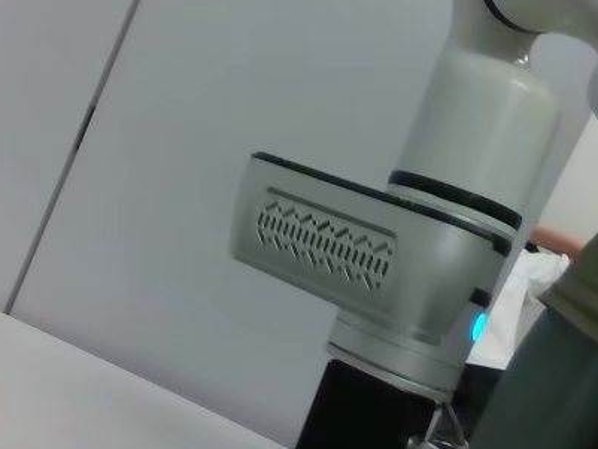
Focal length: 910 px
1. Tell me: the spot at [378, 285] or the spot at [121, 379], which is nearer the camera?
the spot at [378, 285]
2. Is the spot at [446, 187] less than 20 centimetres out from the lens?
nope
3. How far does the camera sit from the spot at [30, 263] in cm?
around 79.0 centimetres
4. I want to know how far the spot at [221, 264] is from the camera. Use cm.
around 79.0 centimetres
